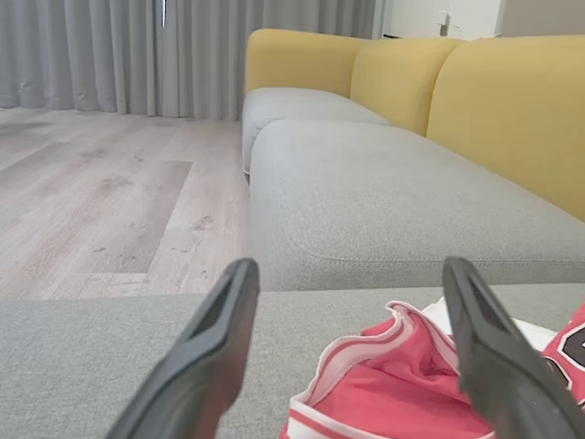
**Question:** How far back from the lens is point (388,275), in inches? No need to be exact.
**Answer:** From the lens, point (388,275) is about 24 in away.

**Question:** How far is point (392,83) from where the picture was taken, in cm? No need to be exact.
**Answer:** Along the camera's viewing axis, point (392,83) is 196 cm out.

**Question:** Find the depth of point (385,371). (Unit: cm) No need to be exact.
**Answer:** The depth of point (385,371) is 26 cm.

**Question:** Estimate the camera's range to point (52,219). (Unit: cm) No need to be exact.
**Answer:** Relative to the camera, point (52,219) sits at a depth of 153 cm.

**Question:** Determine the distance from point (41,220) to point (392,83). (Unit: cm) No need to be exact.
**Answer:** Straight-line distance, point (41,220) to point (392,83): 140 cm.

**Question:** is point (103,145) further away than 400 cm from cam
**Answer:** No.

